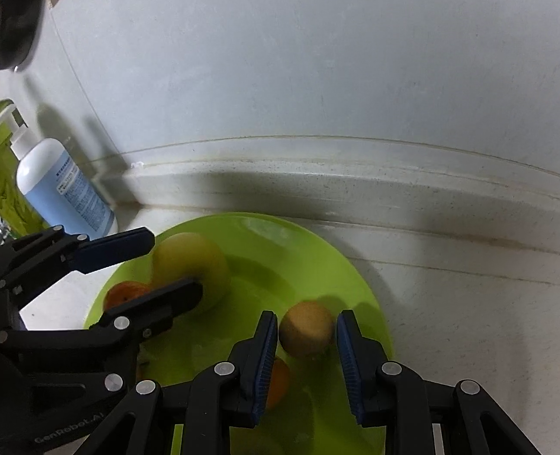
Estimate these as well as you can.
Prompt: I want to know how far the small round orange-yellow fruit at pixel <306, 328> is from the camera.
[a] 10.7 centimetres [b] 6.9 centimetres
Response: a

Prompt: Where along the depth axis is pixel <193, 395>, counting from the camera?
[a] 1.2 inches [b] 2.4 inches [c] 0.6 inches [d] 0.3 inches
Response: b

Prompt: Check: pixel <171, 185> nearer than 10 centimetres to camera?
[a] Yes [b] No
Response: b

